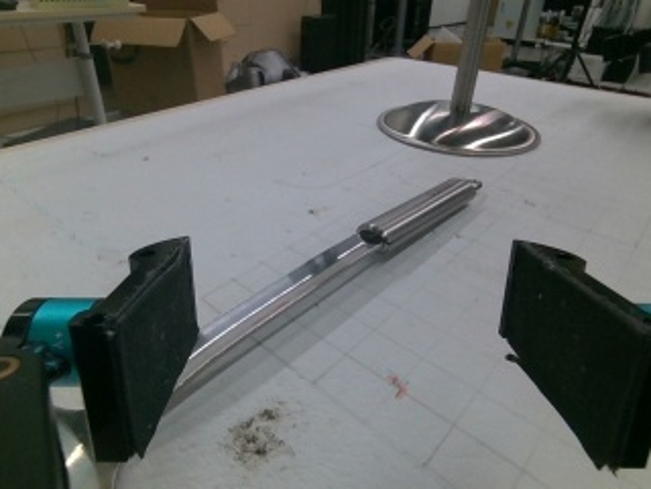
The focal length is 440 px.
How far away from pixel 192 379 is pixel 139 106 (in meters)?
2.41

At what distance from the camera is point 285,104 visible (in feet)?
1.58

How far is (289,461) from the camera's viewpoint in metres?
0.14

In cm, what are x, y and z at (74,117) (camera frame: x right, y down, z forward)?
(-116.0, -58.6, 197.3)

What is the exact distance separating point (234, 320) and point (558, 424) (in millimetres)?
129

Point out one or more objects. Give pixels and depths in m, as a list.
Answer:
- handle (322, 267): 0.219 m

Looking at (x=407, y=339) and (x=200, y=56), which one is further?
(x=200, y=56)

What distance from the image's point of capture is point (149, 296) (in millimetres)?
76

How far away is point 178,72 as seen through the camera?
2.10 m

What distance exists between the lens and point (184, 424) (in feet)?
0.49

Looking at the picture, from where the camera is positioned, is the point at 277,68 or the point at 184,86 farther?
the point at 277,68

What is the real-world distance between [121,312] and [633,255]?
10.73 inches

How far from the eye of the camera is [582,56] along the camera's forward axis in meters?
3.41

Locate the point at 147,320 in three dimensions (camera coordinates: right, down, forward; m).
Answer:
(-0.031, 0.013, 0.075)

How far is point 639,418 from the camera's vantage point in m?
0.07

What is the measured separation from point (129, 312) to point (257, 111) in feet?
1.37

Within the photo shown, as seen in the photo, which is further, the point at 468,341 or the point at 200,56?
the point at 200,56

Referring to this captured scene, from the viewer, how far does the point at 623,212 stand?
0.964ft
